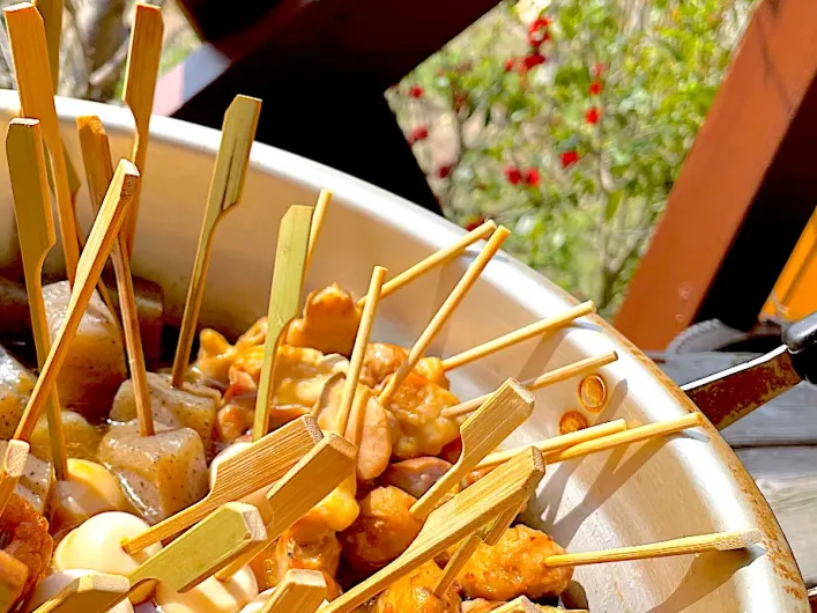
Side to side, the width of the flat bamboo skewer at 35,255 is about 0.3 inches.
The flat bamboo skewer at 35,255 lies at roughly 16.4 inches from the camera.
